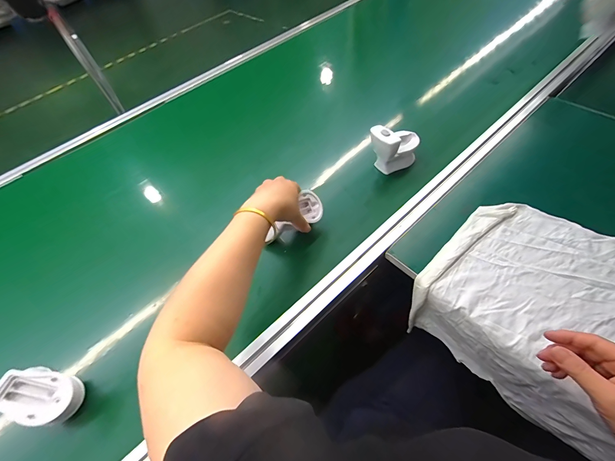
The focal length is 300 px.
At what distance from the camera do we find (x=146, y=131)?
4.612 ft

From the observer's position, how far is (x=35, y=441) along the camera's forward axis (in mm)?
404

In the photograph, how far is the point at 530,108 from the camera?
947 mm

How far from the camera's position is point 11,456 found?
39.3 centimetres

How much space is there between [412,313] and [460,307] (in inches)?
3.84

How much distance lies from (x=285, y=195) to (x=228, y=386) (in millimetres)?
248

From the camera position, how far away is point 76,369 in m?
0.468

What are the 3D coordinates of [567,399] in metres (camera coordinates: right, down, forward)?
(0.345, 0.225, 0.393)

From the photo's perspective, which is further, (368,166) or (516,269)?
(368,166)

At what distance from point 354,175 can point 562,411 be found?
1.665 feet

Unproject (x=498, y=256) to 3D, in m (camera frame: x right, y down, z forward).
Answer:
(0.318, 0.044, 0.491)

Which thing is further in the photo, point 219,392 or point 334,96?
point 334,96

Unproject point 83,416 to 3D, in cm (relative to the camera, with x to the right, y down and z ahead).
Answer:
(-33.1, 27.6, 43.7)

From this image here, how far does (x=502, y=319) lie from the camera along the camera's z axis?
17.09 inches

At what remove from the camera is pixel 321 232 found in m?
0.607

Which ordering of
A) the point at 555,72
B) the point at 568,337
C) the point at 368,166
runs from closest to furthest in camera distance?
the point at 568,337, the point at 368,166, the point at 555,72

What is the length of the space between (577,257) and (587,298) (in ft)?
0.233

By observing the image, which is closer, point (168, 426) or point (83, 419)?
point (168, 426)

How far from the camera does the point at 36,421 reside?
0.378 meters

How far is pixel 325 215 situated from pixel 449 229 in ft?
0.777

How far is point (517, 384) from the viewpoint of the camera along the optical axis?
1.450ft

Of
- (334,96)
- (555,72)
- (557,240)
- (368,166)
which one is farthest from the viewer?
(334,96)

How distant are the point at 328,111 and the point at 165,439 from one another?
6.512ft
